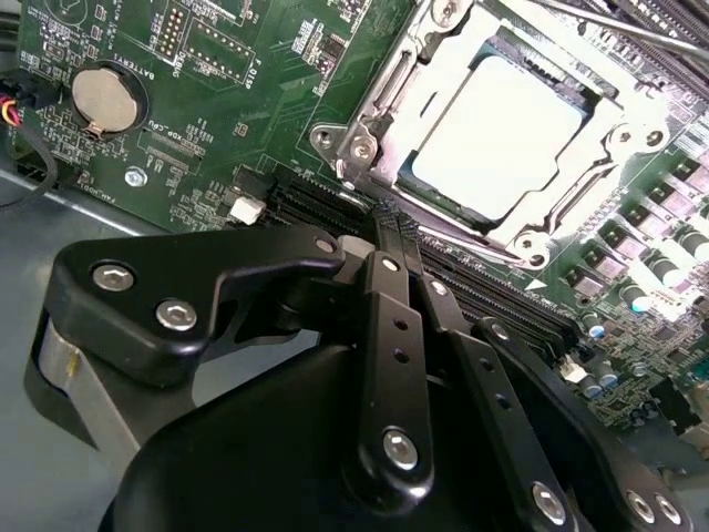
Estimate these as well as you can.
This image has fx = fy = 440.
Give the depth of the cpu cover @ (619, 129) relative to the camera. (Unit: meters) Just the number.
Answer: 0.136
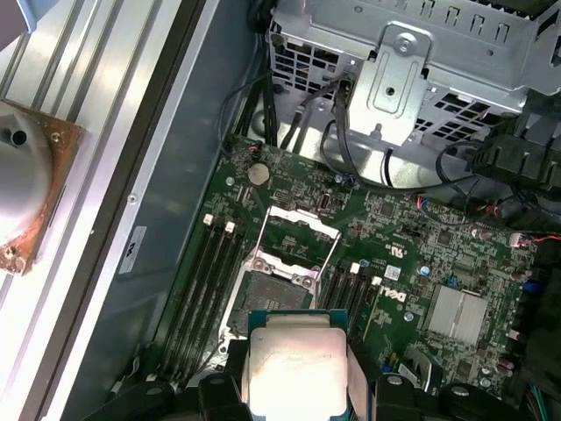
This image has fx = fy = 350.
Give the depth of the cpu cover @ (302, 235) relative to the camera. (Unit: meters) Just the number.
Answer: 0.320
